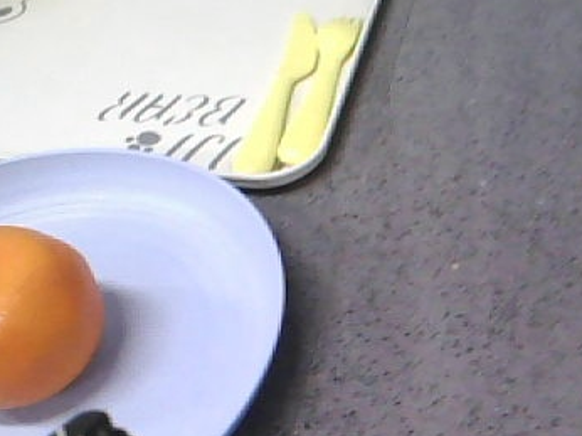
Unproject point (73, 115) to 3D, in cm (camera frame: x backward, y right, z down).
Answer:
(-50.9, -12.7, -6.0)

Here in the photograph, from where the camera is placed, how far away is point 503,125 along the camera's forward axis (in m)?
0.45

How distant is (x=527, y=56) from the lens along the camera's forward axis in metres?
0.50

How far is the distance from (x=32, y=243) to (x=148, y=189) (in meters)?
0.09

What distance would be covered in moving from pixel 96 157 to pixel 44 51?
0.17m

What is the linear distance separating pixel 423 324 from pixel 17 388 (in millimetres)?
163

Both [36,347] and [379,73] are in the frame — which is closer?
[36,347]

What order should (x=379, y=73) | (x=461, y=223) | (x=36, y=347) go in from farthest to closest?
(x=379, y=73) → (x=461, y=223) → (x=36, y=347)

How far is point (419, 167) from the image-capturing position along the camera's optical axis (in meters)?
0.43

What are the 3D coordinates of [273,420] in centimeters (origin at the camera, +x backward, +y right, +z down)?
(-33.5, -0.7, 8.1)

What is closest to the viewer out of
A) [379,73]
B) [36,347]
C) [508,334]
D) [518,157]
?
[36,347]

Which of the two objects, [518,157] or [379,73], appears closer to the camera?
[518,157]

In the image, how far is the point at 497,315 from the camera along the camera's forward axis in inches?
13.94

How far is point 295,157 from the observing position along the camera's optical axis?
440mm

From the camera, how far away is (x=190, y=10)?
0.58 metres

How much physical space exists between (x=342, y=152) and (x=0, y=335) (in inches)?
8.14

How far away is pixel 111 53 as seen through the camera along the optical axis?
55.5 centimetres

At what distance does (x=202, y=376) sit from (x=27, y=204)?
0.15 m

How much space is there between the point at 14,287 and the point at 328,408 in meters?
0.13

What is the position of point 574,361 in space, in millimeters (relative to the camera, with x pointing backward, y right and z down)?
(-331, 117, 59)

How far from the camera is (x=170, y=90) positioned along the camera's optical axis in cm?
51.5

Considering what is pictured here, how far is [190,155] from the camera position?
464 mm

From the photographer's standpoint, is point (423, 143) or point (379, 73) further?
point (379, 73)
